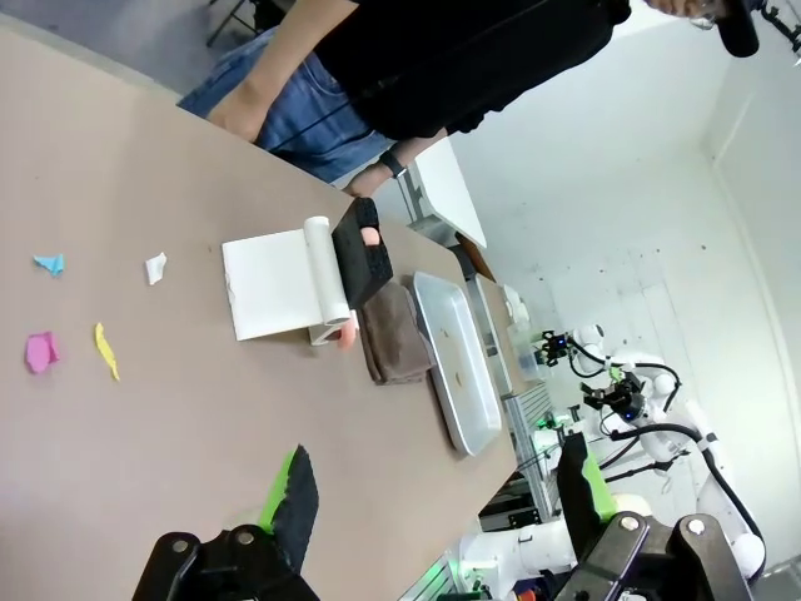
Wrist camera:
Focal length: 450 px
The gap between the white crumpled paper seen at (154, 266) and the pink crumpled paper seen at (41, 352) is 4.3 inches.
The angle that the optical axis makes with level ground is 22 degrees.
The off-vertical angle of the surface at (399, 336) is 84 degrees.
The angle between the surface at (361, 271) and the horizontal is 54 degrees.
